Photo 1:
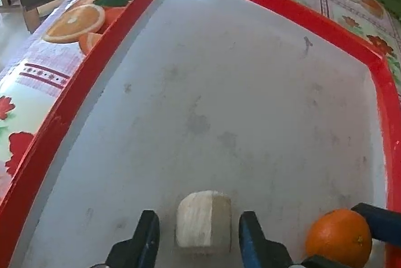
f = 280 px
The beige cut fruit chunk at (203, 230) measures 2.3 cm across.
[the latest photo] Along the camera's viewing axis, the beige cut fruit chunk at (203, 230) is 10.6 cm out.
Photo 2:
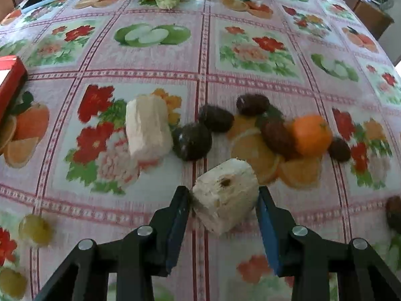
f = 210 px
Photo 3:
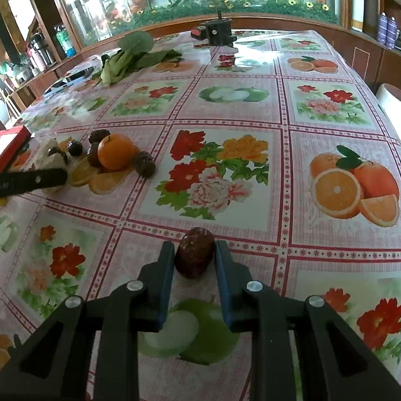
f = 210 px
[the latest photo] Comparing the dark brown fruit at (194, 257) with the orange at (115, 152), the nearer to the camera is the dark brown fruit.
